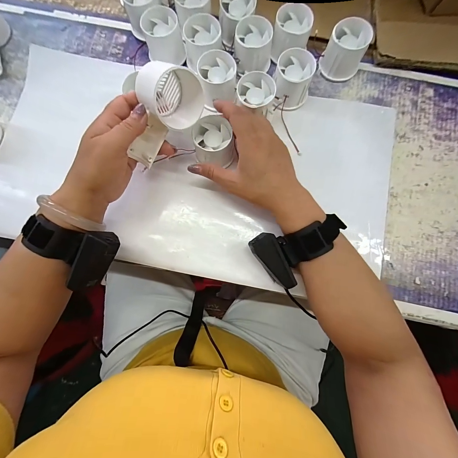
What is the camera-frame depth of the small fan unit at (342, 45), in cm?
32.1
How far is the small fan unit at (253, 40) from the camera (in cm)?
32.5
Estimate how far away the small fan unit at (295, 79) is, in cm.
32.0
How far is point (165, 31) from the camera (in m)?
0.30
